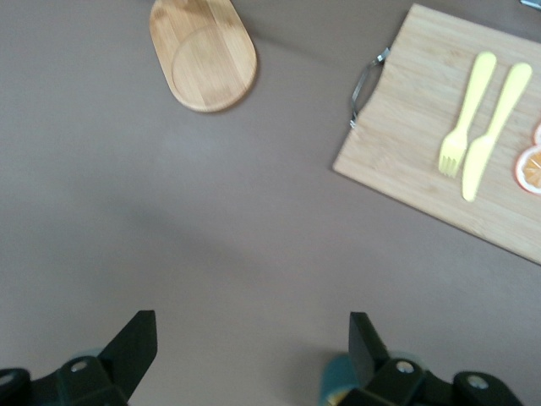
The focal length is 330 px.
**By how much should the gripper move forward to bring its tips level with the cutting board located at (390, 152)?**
Something like 257 mm.

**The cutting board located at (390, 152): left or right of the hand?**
Going by the photo, right.

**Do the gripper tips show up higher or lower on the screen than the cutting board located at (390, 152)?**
In the camera image, the gripper tips appear lower than the cutting board located at (390, 152).

